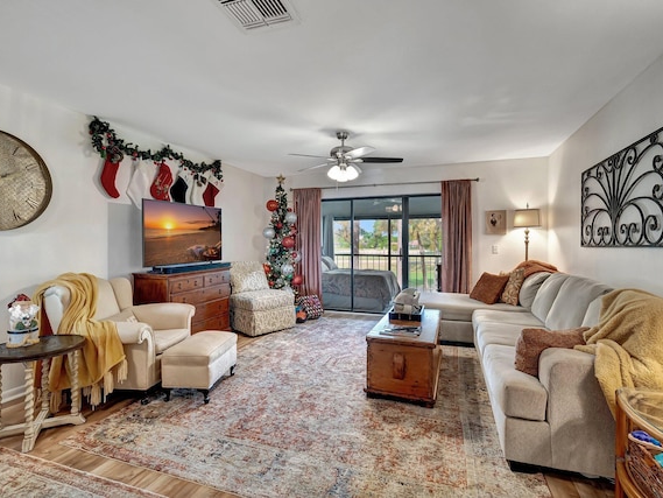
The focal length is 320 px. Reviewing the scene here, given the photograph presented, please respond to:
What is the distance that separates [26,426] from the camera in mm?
2098

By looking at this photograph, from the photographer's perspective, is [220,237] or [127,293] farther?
[220,237]

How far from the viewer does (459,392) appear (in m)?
2.82

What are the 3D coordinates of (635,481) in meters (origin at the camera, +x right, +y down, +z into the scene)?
(1.31, 1.00, 1.38)

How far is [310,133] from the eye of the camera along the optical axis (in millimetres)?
3778

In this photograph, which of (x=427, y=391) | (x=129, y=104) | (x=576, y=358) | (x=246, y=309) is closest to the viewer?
(x=576, y=358)

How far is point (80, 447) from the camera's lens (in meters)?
2.10

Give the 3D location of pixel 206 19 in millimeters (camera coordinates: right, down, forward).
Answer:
(-702, -1297, 1846)

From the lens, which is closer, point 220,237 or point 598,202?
point 598,202

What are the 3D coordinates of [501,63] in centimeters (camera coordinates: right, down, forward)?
(121, -131, 228)

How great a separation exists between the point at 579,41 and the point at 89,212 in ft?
14.3

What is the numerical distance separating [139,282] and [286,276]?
2256 mm

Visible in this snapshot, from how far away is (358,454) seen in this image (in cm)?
200

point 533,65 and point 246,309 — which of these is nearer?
point 533,65

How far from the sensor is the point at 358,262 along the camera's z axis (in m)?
5.96

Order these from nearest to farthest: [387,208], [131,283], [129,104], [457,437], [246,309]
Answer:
[457,437]
[129,104]
[131,283]
[246,309]
[387,208]

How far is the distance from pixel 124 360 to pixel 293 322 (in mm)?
2620

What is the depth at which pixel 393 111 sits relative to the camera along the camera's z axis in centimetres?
313

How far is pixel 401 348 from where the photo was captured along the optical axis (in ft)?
8.61

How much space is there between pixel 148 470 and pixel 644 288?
3562 mm

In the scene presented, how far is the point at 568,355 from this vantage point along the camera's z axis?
1742 mm

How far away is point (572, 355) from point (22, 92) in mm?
4505

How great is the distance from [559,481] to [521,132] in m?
3.41
